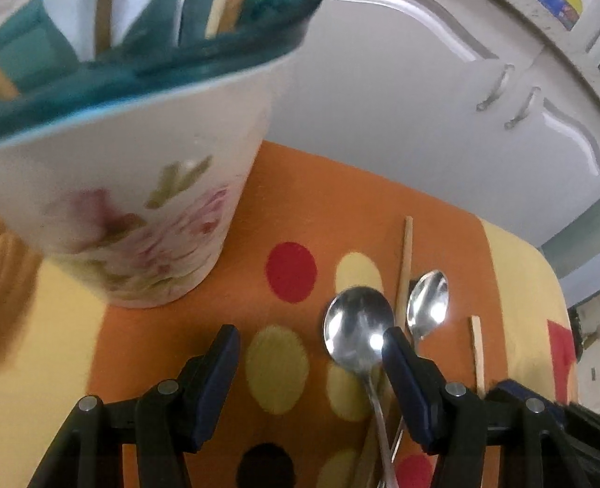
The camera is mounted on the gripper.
Question: Given 10 centimeters, is the surface at column 449, row 390 nearer the camera than that? Return a boolean.
Answer: True

Question: How far off is the floral utensil cup located at column 126, row 201 from whoever took this picture? Answer in a sentence.
Answer: It's about 5.2 centimeters away.

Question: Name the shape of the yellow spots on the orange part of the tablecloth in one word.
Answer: Oval

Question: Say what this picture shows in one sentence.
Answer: Black gripper fingers are held over metal spoons and thin wooden sticks on a colourful spotted table covering, next to a white container with a pink floral design.

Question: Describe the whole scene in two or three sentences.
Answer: A table with an orange and yellow covering, decorated with red, yellow and black spots, holds two metal spoons and some thin wooden sticks. A white container with pink flowers and a teal rim stands on the left with several items inside it, and black gripper fingers reach in from the bottom. White cabinet doors with metal handles are visible in the background.

